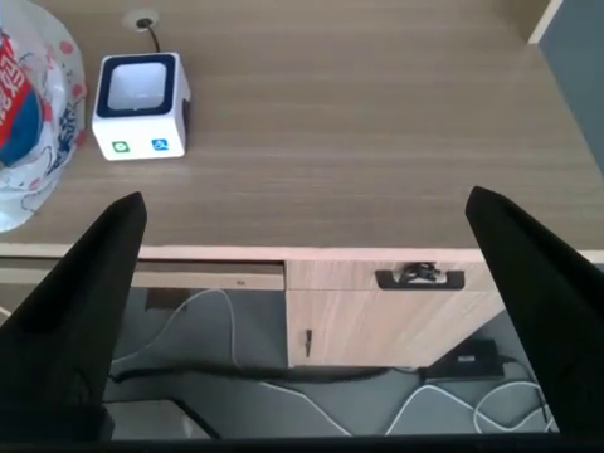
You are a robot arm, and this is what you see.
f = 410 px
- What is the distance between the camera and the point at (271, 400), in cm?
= 97.1
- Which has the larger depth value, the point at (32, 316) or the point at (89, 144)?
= point at (89, 144)
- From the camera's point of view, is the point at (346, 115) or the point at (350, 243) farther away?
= point at (346, 115)
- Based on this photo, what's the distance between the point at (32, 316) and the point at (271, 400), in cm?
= 98.1
